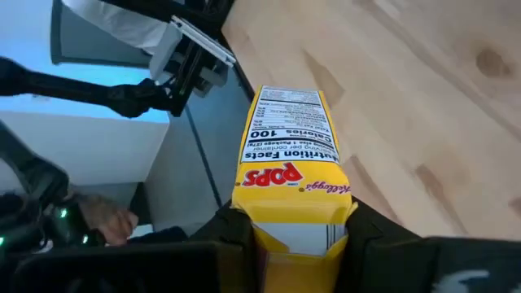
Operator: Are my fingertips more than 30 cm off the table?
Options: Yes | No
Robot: No
